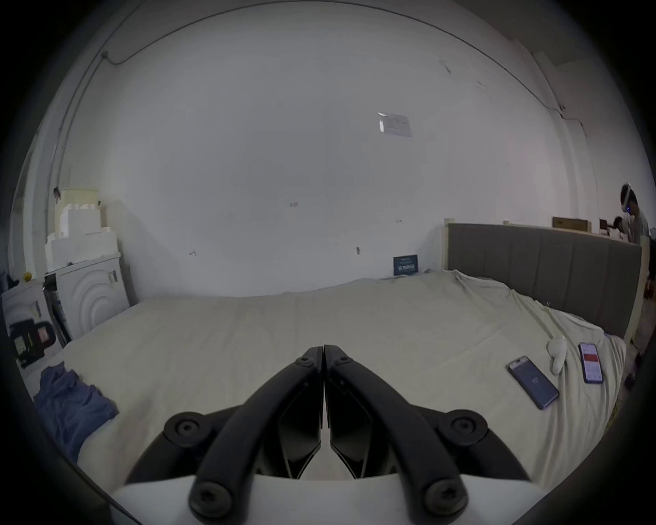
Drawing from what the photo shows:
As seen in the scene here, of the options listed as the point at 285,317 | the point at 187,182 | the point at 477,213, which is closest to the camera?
the point at 285,317

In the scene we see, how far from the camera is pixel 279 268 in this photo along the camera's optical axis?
3.474 ft

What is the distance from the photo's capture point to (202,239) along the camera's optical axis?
969mm

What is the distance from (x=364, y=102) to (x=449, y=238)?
1.022m

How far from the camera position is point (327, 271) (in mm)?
1100

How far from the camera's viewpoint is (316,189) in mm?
1015

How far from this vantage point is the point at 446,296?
70.7cm

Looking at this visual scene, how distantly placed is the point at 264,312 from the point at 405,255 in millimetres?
886

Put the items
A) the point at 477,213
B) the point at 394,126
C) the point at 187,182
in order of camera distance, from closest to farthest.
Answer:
the point at 187,182
the point at 394,126
the point at 477,213

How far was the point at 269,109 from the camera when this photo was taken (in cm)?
88.0

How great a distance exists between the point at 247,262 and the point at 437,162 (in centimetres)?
138.4

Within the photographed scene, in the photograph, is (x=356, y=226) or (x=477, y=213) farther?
(x=477, y=213)

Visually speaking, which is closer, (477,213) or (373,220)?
(373,220)

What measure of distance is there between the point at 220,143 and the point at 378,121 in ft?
3.175

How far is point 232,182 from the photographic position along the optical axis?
938mm

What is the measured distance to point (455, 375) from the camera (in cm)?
32.2

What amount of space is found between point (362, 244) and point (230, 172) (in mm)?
868

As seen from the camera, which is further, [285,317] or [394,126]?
[394,126]

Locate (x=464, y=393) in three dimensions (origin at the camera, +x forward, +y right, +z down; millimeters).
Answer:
(270, 274, 263)

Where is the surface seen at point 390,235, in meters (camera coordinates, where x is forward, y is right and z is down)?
(1.122, 0.370, -0.164)

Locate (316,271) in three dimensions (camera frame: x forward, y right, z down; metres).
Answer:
(1.091, -0.066, 0.048)

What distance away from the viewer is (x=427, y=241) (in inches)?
45.85

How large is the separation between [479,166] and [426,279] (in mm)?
1126
